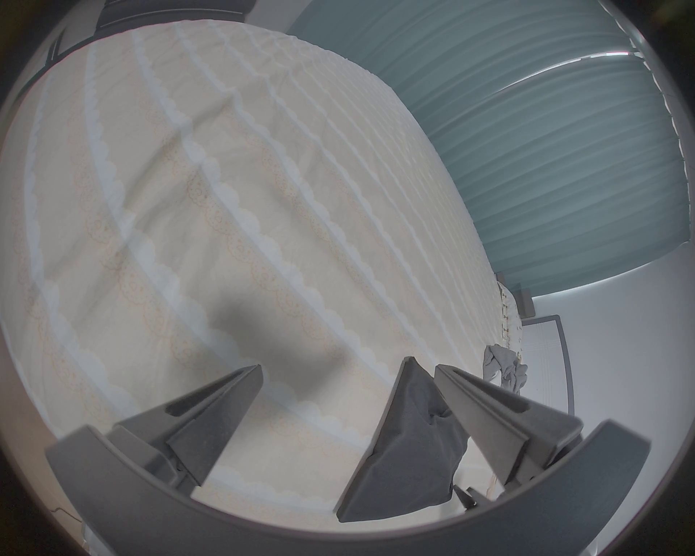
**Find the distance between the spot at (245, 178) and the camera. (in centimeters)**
14.4 centimeters

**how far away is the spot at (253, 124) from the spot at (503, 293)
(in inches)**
62.7 inches

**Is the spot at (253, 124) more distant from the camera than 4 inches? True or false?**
true

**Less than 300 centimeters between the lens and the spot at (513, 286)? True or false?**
true

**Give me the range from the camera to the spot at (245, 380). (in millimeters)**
75 millimeters

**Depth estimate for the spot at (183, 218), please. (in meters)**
0.105 meters

